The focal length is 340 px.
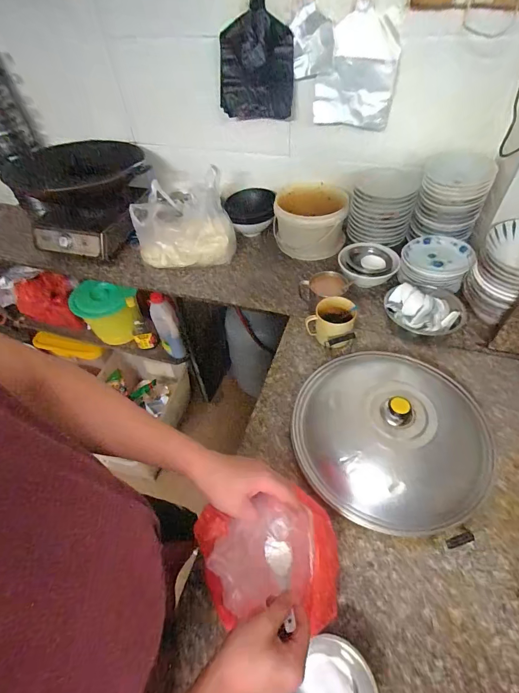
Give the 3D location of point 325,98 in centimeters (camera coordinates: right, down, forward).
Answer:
(18.2, -68.6, 95.5)

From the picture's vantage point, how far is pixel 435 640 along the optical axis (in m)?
0.516

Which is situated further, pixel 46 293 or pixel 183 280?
pixel 46 293

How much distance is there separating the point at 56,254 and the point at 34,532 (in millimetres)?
1043

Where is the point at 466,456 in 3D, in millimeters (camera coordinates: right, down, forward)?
(370, 197, 617)

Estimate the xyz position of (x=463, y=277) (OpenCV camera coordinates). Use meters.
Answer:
(0.525, -0.177, 0.887)

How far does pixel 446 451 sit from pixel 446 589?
0.215 m

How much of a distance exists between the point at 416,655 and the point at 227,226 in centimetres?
111.1

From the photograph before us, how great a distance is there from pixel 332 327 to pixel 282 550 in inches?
19.70

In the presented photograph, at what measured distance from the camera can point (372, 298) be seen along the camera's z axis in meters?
1.009

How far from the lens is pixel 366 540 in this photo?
23.95 inches

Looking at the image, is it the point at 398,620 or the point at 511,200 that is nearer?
the point at 398,620

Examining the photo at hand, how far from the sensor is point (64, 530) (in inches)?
16.63

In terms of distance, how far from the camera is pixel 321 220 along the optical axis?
3.358 feet

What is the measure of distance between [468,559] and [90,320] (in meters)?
1.453

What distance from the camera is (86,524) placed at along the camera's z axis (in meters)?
0.432

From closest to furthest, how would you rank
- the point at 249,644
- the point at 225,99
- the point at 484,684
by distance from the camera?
the point at 249,644, the point at 484,684, the point at 225,99

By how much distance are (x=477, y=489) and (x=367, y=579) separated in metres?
0.245

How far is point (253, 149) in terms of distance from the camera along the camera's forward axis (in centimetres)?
119.5

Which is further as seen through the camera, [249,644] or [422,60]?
[422,60]

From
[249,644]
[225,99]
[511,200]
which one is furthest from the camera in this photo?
[225,99]

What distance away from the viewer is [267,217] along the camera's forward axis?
3.737 ft

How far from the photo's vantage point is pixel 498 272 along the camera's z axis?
2.600 ft
